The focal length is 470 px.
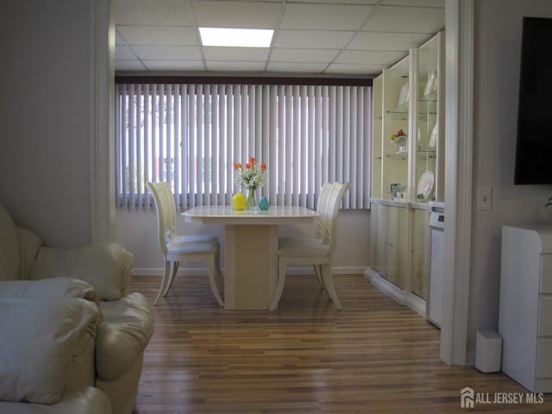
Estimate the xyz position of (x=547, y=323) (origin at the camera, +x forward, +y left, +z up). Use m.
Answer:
(2.35, -1.35, -0.58)

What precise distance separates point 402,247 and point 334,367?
1.97 meters

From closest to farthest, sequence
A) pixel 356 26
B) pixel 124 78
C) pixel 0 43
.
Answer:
1. pixel 0 43
2. pixel 356 26
3. pixel 124 78

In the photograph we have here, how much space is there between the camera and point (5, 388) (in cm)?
125

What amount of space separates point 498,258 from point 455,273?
27cm

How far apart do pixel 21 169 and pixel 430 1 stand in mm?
2896

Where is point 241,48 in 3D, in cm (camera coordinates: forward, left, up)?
(454, 34, 152)

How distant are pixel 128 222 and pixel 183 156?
101cm

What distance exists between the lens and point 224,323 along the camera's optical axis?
3609mm

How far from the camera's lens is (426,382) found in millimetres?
2539

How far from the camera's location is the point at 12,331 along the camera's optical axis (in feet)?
4.28

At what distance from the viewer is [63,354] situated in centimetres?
131

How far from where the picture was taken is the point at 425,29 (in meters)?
3.96

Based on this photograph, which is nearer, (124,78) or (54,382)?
(54,382)

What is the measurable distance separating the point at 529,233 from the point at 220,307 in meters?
2.55

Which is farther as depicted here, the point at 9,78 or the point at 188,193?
the point at 188,193

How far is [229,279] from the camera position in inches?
159

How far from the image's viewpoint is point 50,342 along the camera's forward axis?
131cm

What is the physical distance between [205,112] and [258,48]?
1281 millimetres

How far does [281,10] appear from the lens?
356 centimetres

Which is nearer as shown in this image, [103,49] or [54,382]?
[54,382]

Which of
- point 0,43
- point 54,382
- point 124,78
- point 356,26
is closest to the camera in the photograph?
point 54,382

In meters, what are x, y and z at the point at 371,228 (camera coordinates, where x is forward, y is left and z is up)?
(5.50, -1.11, -0.26)
